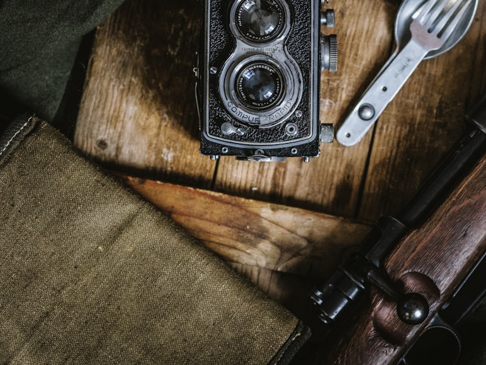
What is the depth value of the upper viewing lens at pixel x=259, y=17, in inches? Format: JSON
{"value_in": 21.1}

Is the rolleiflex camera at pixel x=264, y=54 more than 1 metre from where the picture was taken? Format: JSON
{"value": false}

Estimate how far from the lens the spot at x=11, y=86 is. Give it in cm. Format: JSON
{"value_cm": 56.1}

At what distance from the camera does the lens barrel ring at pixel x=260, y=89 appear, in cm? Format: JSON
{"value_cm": 53.5}

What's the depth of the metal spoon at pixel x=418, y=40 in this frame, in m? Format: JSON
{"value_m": 0.583}

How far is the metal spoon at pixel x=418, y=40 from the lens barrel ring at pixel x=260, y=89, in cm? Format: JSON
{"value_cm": 12.2}

